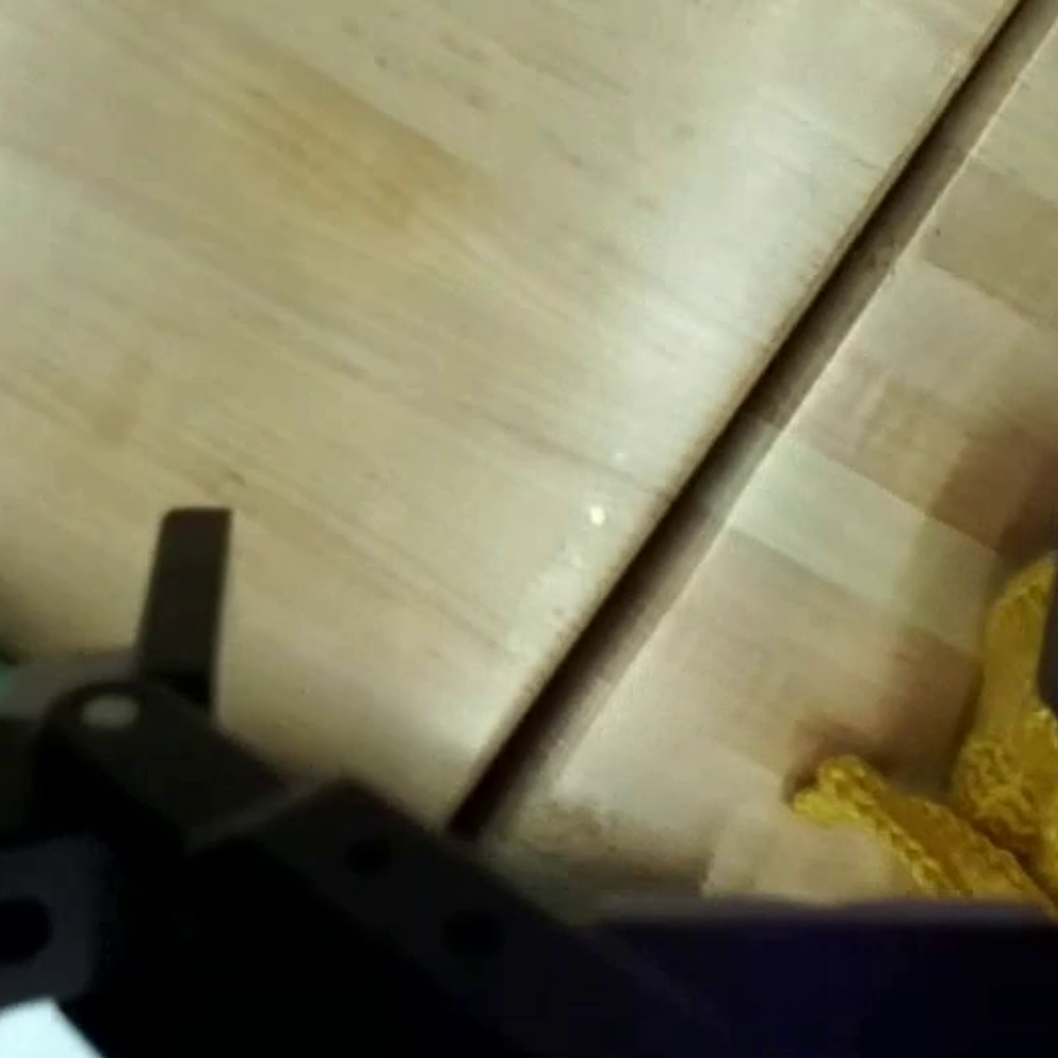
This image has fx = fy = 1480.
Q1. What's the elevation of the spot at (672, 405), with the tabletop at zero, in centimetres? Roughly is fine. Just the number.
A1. 0

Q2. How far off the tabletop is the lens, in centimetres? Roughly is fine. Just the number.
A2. 34

